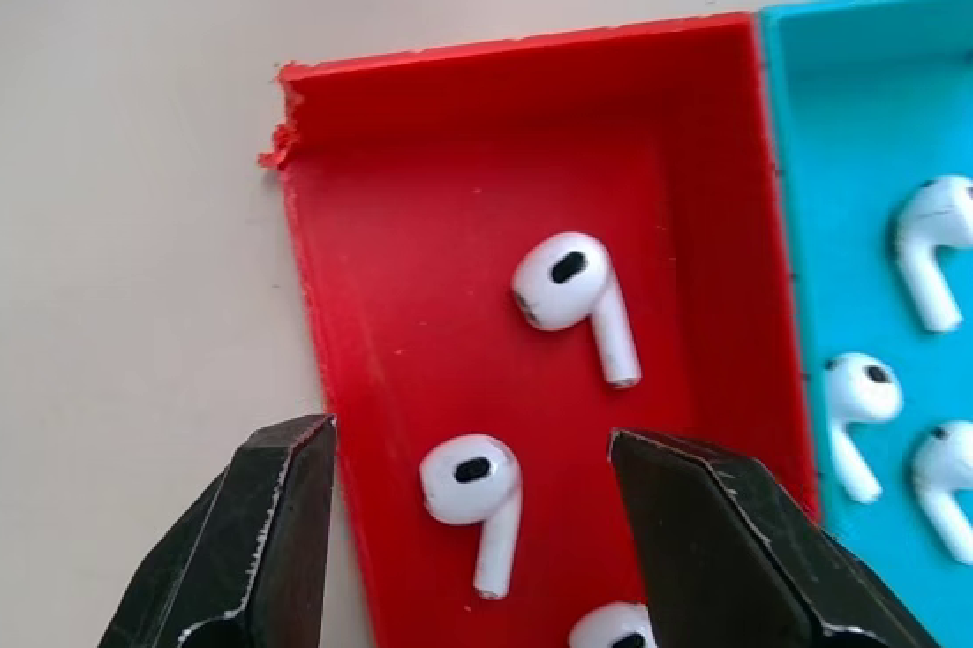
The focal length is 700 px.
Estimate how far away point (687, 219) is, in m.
0.127
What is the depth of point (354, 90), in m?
0.100
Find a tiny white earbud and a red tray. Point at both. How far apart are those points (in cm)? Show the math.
Tiny white earbud: pixel (564, 283), depth: about 12.0 cm
Red tray: pixel (429, 165), depth: about 12.5 cm
Gap in the image plane: about 3.2 cm
Depth gap = 12.5 - 12.0 = 0.5 cm
Total distance = sqrt(gap in the image plane^2 + depth gap^2) = sqrt(3.2^2 + 0.5^2) = 3.2 cm
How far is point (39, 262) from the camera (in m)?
0.118
